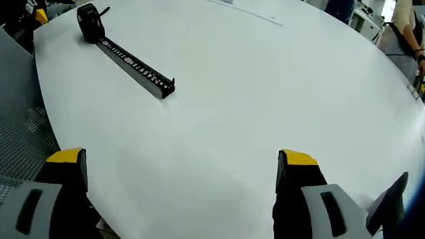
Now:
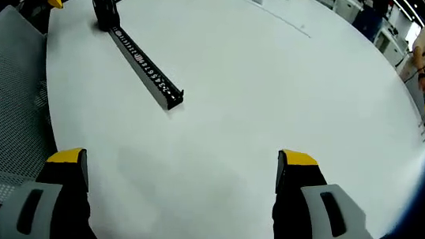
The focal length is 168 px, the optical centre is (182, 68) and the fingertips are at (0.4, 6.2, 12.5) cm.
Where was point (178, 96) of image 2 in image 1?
[170, 85]
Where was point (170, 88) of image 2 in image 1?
[161, 80]
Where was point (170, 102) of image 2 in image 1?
[164, 91]
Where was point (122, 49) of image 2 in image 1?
[110, 55]
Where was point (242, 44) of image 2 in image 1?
[220, 39]
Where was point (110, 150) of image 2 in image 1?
[107, 152]
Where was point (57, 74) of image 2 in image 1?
[50, 80]
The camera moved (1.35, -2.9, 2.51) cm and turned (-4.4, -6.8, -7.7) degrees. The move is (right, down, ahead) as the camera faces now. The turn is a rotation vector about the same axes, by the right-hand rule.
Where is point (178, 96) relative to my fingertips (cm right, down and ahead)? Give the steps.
Same point in image 1: (170, 85)
Lens distortion: small
With the camera's turn undone = (170, 85) rotated by (4.4, 6.8, 7.7) degrees = (189, 72)
Shift in y = 72 - 96 = -24 px
Pixels from centre = 72 - 68 = 4 px
Depth = (focal length * move down - pixels from centre * move ahead) / shift = (168 * (-2.9) - 4 * 2.51) / (-24) = (-487.2 - 10.04) / (-24) = -497.24 / (-24) = 20.7 cm
Right of the camera = (x - centre x) * depth / focal length = (178 - 182) * 20.7 / 168 = -0.5 cm
Down from the camera = (y - centre y) * depth / focal length = (96 - 68) * 20.7 / 168 = 3.5 cm
Offset = (right, down, depth) - fingertips = (-0.5, 3.5, 20.7) - (0.4, 6.2, 12.5) = (-0.9, -2.7, 8.2) cm
Between the fingers? no
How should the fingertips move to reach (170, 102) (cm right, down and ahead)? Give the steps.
Same point in image 1: (164, 91)
Lens distortion: small
With the camera's turn undone = (164, 91) rotated by (4.4, 6.8, 7.7) degrees = (182, 77)
Shift in y = 77 - 102 = -25 px
Pixels from centre = 77 - 68 = 9 px
Depth = (focal length * move down - pixels from centre * move ahead) / shift = (168 * (-2.9) - 9 * 2.51) / (-25) = (-487.2 - 22.59) / (-25) = -509.79 / (-25) = 20.4 cm
Right of the camera: about -1.5 cm
Down from the camera: about 4.3 cm
Offset = (right, down, depth) - fingertips = (-1.5, 4.3, 20.4) - (0.4, 6.2, 12.5) = (-1.9, -1.9, 7.9) cm
Between the fingers? no
